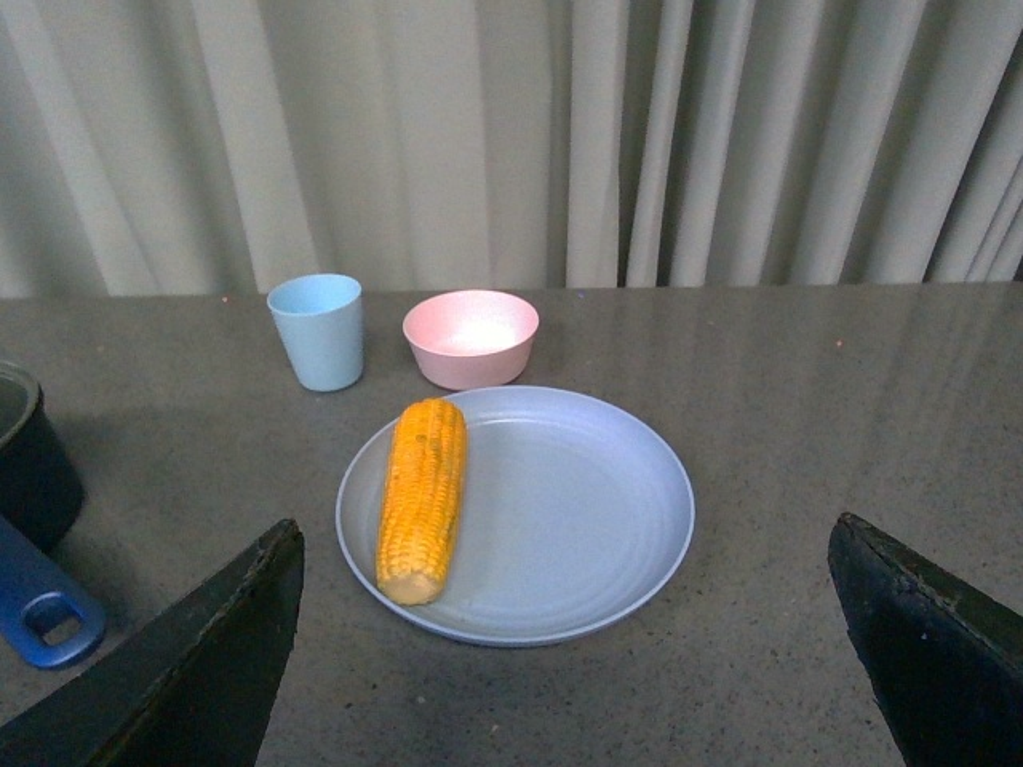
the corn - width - 4.6 cm
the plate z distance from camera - 42.0 cm
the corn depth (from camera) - 37.2 cm
